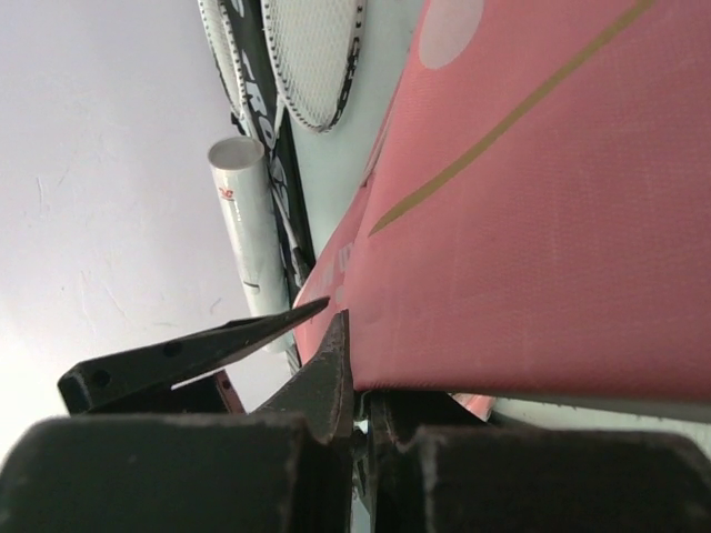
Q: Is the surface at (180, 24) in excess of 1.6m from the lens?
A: Nope
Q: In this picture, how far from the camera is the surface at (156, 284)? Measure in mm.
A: Roughly 888mm.
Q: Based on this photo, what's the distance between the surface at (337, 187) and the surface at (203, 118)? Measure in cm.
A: I get 51.4cm.
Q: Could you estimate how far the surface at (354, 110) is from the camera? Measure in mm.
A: Roughly 366mm from the viewpoint.
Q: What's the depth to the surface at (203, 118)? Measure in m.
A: It's about 0.857m away.
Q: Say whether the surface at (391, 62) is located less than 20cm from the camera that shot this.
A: Nope
